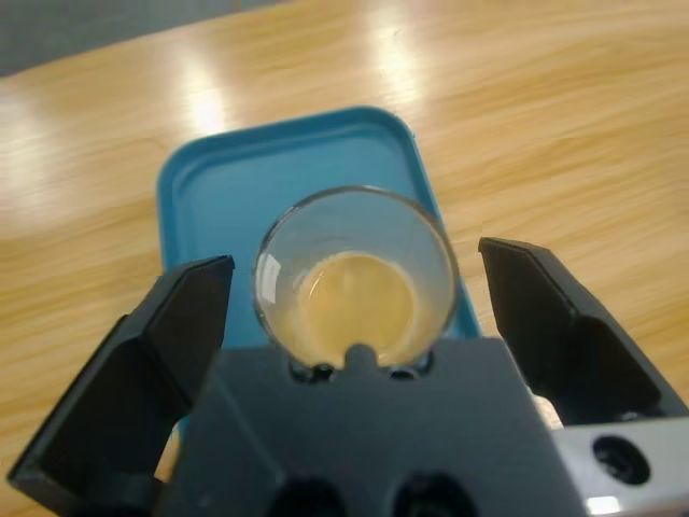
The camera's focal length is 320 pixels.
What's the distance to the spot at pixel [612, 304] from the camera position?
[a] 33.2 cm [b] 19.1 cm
[b] 19.1 cm
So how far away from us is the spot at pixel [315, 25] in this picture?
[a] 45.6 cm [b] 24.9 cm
[b] 24.9 cm
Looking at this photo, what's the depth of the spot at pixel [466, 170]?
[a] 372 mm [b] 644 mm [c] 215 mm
[c] 215 mm
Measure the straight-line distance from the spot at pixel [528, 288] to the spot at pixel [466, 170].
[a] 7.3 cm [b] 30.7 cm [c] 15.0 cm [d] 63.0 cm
[c] 15.0 cm
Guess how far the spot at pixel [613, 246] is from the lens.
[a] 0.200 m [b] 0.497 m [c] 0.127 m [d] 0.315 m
[a] 0.200 m
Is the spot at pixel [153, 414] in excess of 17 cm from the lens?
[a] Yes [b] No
[b] No
